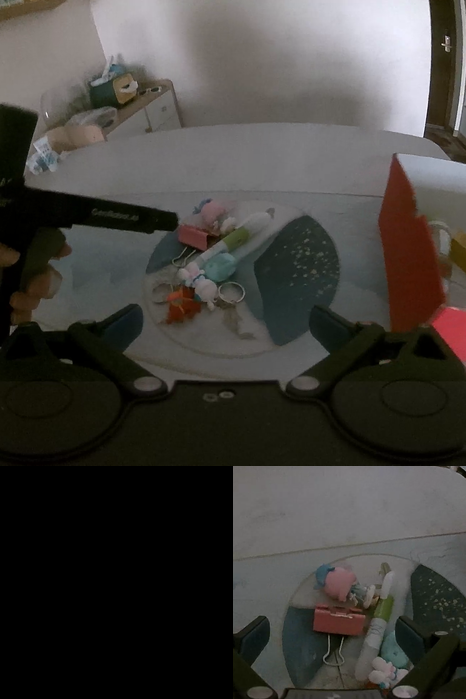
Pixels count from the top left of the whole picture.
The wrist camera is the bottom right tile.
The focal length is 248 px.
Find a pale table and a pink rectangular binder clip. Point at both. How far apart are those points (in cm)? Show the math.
Pale table: pixel (269, 525), depth ≈ 35.3 cm
Pink rectangular binder clip: pixel (338, 621), depth ≈ 23.2 cm
Difference across the image ≈ 14.8 cm
Depth difference = 35.3 - 23.2 = 12.1 cm
Total distance = √(difference across the image² + depth difference²) = √(14.8² + 12.1²) = 19.1 cm
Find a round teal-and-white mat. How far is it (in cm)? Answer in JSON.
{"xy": [444, 601], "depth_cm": 28.9}
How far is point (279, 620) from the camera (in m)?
0.249
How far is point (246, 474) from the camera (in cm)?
45.7
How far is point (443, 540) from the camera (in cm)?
37.9
